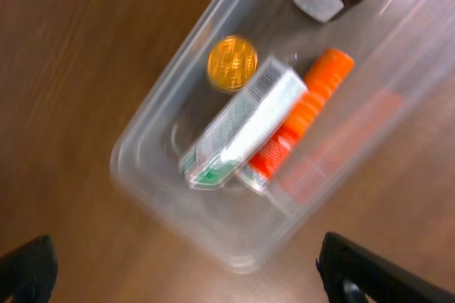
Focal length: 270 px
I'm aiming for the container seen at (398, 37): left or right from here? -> Right.
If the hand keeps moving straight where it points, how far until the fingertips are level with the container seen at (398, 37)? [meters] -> Approximately 0.195 m.
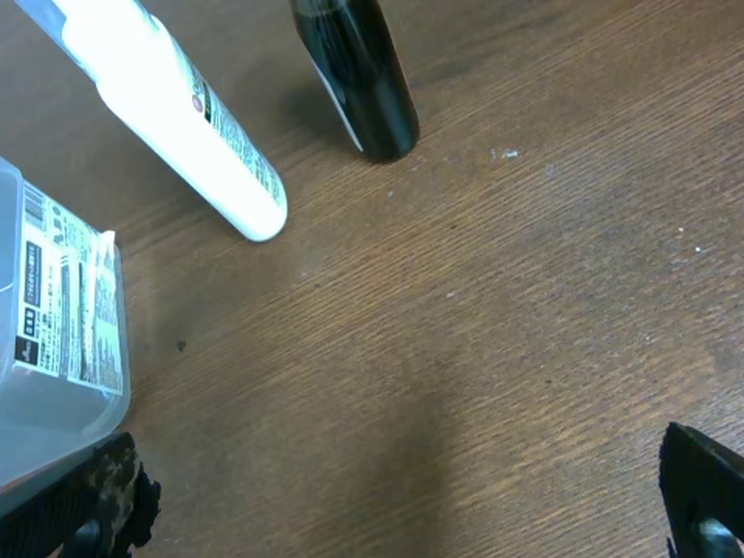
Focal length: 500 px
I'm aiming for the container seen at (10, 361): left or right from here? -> Left.
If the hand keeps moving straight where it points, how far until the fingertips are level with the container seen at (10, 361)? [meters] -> Approximately 0.073 m.
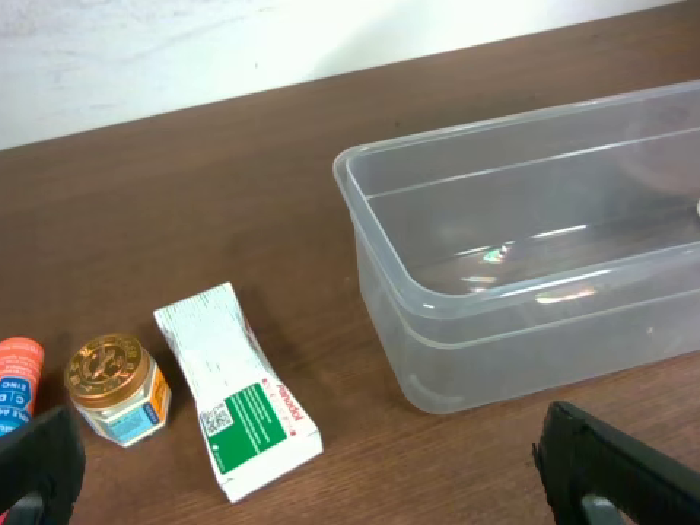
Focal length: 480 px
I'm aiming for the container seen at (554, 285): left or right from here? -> Right.
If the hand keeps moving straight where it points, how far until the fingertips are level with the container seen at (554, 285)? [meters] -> Approximately 0.092 m.
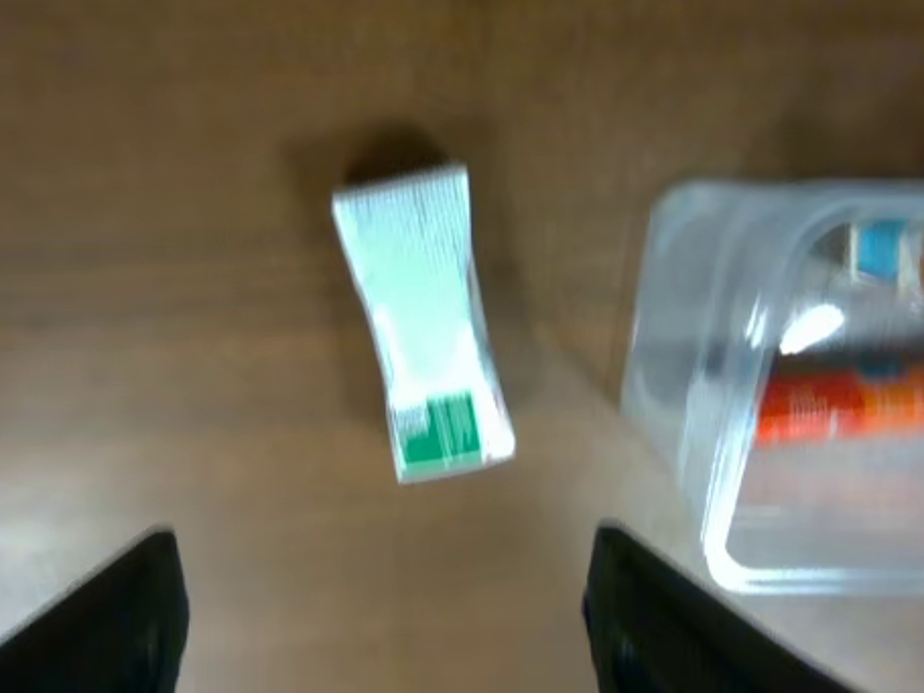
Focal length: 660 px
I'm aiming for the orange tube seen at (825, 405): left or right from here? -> Right.
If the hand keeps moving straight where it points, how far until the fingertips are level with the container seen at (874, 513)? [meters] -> Approximately 0.192 m.
